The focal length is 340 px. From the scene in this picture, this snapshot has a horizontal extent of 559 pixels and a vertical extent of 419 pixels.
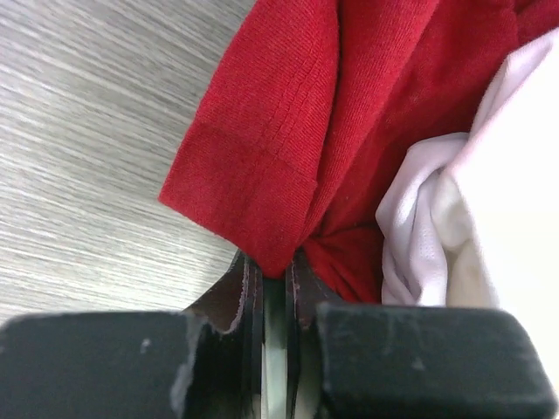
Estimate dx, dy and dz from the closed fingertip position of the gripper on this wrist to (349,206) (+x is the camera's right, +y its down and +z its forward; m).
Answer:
(0.037, -0.021, 0.017)

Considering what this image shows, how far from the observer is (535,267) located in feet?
0.47

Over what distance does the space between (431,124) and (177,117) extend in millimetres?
121

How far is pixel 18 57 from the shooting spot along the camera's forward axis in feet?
0.41

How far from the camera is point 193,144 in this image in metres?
0.11

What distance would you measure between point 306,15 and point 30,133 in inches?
4.50

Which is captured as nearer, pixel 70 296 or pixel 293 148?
pixel 293 148

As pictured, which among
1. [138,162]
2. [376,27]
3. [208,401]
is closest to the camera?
[208,401]

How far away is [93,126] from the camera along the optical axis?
0.14m

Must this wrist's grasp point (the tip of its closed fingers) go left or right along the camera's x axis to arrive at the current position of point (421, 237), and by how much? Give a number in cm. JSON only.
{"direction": "right", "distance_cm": 6.6}

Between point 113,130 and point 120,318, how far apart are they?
12.9cm

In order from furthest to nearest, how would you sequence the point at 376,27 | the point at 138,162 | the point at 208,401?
the point at 138,162 → the point at 376,27 → the point at 208,401

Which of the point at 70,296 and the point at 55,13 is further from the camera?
the point at 70,296

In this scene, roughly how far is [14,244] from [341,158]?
0.14 meters

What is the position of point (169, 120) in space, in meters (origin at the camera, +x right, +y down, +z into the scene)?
(-0.048, -0.039, 0.148)

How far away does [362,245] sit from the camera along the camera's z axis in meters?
0.18

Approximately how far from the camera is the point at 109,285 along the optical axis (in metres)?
0.17

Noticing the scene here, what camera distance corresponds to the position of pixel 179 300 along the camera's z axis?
18.1 centimetres

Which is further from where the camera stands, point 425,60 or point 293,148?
point 425,60

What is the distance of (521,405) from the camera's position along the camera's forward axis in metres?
0.03

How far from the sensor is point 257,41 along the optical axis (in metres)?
0.10

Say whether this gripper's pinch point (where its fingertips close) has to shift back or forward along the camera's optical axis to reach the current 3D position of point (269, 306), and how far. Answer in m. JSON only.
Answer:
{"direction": "back", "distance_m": 0.028}

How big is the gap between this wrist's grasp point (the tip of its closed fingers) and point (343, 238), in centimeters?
4.2

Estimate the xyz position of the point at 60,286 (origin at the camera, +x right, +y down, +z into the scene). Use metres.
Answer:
(-0.103, 0.035, 0.160)

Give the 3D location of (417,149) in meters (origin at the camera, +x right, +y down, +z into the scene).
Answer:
(0.066, -0.030, 0.165)

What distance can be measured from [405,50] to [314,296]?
87 millimetres

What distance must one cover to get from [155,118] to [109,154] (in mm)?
25
